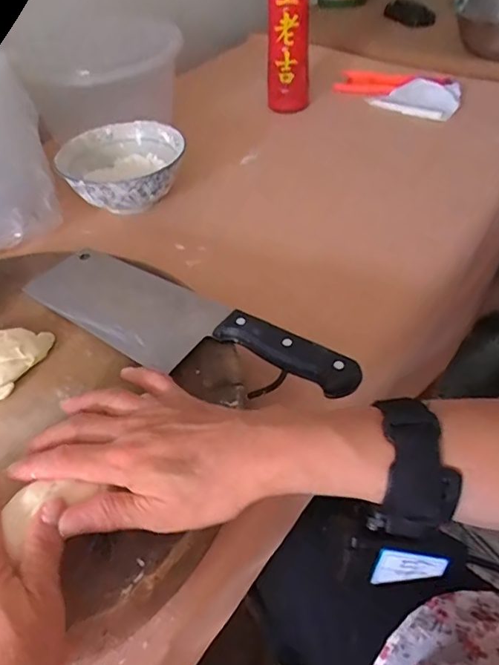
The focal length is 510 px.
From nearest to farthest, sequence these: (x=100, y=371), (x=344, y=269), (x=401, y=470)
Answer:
(x=401, y=470), (x=100, y=371), (x=344, y=269)

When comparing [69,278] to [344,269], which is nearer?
[69,278]

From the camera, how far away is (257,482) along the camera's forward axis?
0.266 m

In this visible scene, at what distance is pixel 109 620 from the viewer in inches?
10.28

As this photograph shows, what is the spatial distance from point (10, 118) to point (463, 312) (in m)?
0.618

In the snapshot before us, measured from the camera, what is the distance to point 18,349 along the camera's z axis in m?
0.373

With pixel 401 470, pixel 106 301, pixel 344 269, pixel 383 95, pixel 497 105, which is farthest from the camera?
pixel 497 105

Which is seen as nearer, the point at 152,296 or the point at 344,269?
the point at 152,296

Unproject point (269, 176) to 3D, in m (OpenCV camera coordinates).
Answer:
(0.022, -0.177, 0.585)

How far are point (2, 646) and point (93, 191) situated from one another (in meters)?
0.452

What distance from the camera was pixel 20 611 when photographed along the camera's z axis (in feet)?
0.716

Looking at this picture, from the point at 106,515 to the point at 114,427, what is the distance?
5.1cm

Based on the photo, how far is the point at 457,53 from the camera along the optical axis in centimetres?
83.7

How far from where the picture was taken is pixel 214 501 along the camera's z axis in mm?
263

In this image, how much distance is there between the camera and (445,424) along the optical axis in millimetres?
270

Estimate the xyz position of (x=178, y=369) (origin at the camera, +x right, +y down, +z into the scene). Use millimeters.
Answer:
(-52, 28, 372)

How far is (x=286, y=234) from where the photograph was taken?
590 millimetres

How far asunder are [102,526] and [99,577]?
32 millimetres

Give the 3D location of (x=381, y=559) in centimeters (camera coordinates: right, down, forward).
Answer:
(7.3, 12.6, 28.5)

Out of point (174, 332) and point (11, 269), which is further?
point (11, 269)

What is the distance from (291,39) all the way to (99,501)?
0.689 meters

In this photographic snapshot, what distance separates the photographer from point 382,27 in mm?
1001

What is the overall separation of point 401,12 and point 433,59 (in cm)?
22.5
